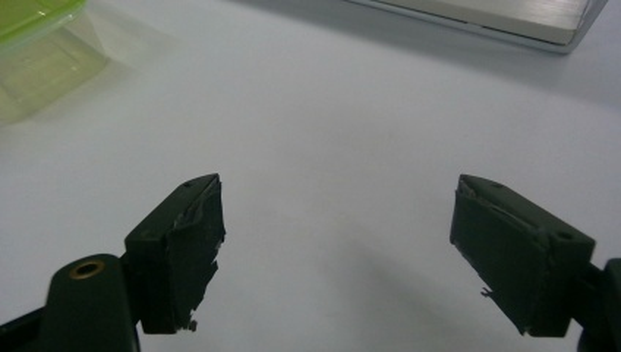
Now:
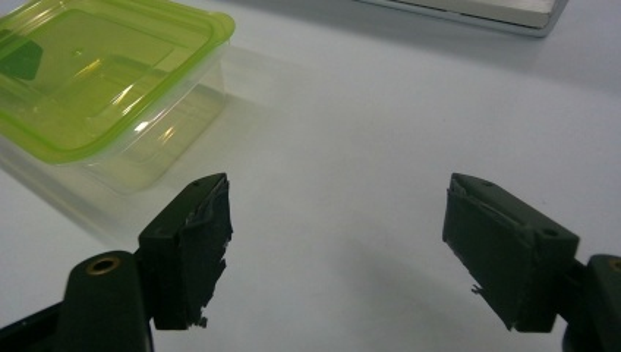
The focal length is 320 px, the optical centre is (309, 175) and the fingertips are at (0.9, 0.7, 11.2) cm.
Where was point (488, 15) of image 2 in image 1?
[508, 28]
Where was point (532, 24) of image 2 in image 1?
[555, 40]
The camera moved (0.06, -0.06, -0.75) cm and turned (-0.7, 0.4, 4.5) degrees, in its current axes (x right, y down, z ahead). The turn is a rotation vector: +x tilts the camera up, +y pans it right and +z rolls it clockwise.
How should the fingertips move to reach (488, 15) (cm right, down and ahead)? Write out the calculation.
Match in image 1: (508, 28)
Lens distortion: small
With the camera's turn undone = (508, 28) rotated by (0.7, -0.4, -4.5) degrees = (494, 9)
Parallax in x = 494 - 488 = 6 px, too small to triangulate
Estimated depth: about 20.8 cm
Right of the camera: about 11.8 cm
Down from the camera: about -10.5 cm
From the fingertips = (right, down, depth) - fingertips = (11.8, -10.5, 20.8) - (0.9, 0.7, 11.2) = (10.9, -11.2, 9.6) cm
Between the fingers? no
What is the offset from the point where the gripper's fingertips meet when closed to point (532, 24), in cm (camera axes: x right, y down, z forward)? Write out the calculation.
Match in image 1: (555, 40)
Lens distortion: small
With the camera's turn undone = (555, 40) rotated by (0.7, -0.4, -4.5) degrees = (541, 17)
Parallax in x = 541 - 532 = 9 px, too small to triangulate
Estimated depth: about 19.8 cm
Right of the camera: about 13.9 cm
Down from the camera: about -9.5 cm
From the fingertips = (right, down, depth) - fingertips = (13.9, -9.5, 19.8) - (0.9, 0.7, 11.2) = (13.0, -10.2, 8.6) cm
Between the fingers? no
